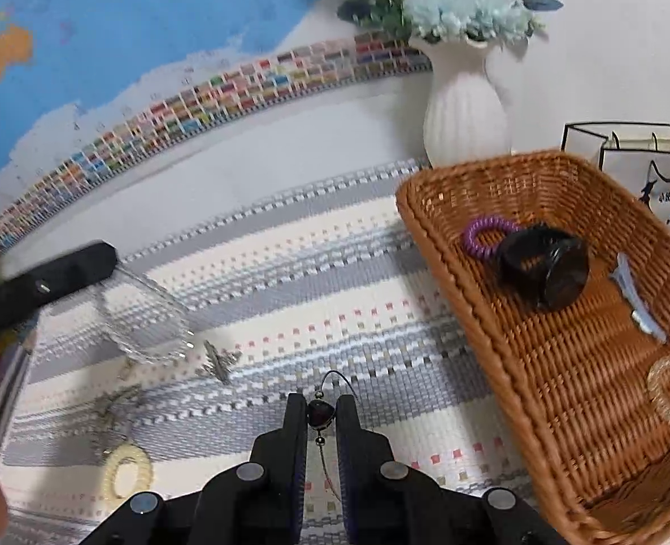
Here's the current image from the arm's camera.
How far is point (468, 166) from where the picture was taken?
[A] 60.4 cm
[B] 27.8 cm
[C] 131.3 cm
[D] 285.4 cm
B
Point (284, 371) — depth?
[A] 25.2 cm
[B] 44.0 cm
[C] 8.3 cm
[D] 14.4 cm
A
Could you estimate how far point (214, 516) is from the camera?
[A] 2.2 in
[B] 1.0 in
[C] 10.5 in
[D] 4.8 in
A
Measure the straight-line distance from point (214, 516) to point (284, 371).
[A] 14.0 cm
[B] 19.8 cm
B
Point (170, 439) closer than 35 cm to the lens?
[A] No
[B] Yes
B
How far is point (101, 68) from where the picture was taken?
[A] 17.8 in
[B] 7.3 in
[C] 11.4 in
C
